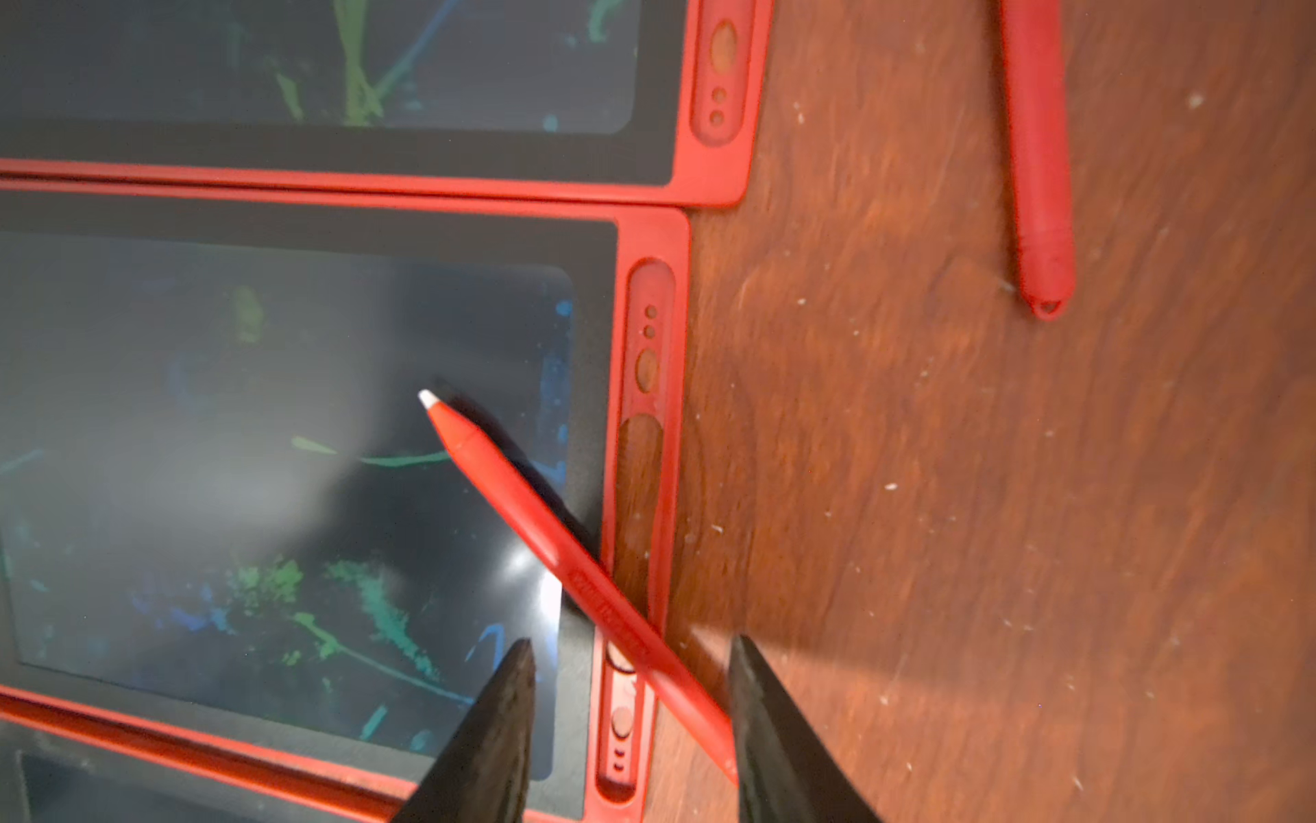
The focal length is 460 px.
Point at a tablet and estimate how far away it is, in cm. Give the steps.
Position in the image: (271, 590)
Edges: (319, 773), (345, 195)
Apparent span = √((345 - 319)² + (773 - 195)²) = 579 px
Real span ≈ 14.4 cm
Distance = focal length · real span / apparent span = 460 · 14.4 / 579 = 11.4 cm
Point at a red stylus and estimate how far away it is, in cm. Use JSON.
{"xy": [1044, 295], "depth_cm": 8.5}
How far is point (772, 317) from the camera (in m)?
0.096
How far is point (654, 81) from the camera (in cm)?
9.1
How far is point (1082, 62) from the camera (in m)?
0.082
